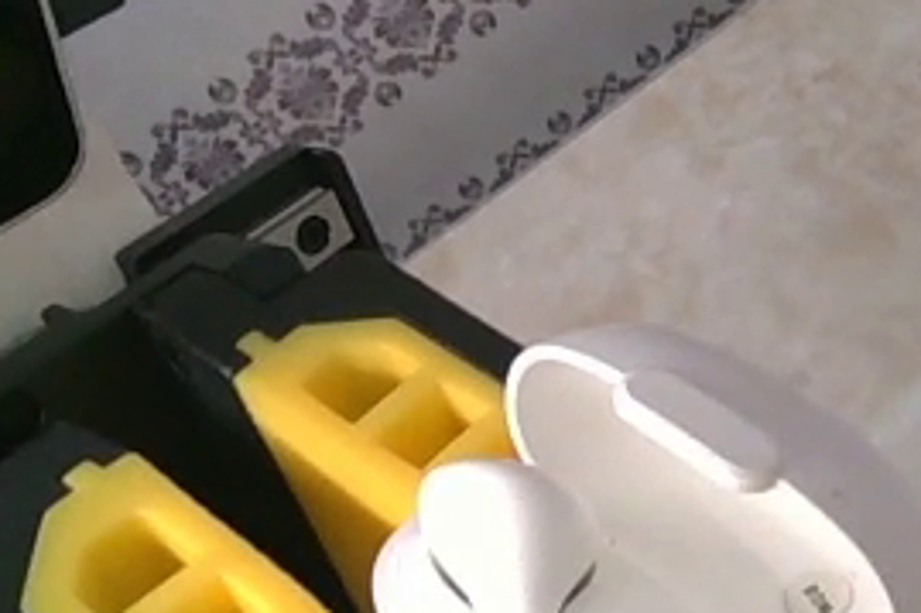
To fit around the lid, the fingers should spread 2.1 cm.
The length of the lid is about 4.3 cm.
Between the lid at (751, 498) and the earbud at (515, 546), the distance is 2.1 cm.
From where the picture was taken, the lid is about 11.6 cm away.
